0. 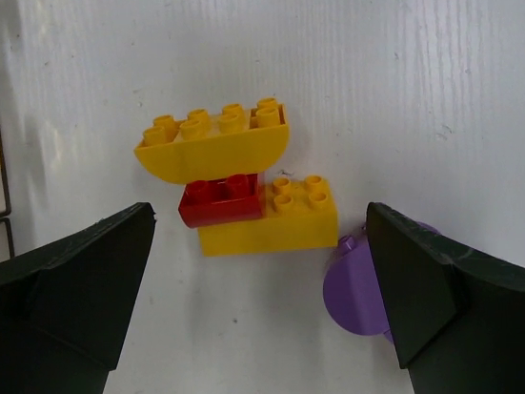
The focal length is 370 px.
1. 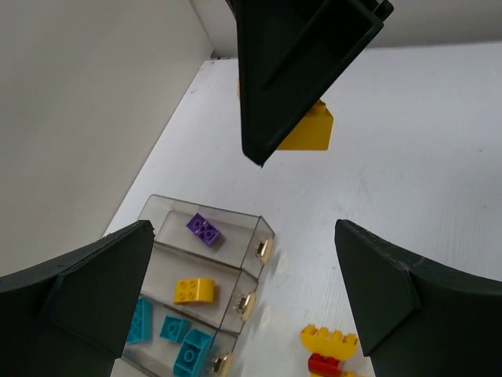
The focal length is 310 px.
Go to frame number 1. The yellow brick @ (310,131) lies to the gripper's right.
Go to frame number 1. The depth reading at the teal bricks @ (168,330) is 44 cm.
